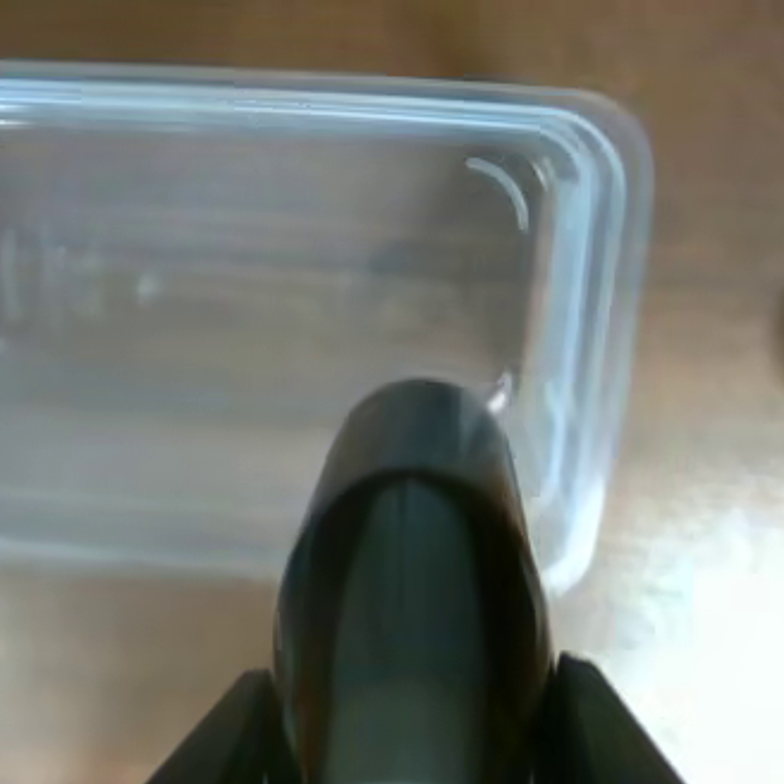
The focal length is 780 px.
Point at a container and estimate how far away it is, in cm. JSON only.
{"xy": [29, 290], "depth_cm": 30.9}
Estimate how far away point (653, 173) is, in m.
0.276
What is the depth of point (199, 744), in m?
0.073
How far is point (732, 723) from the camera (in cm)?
34.7
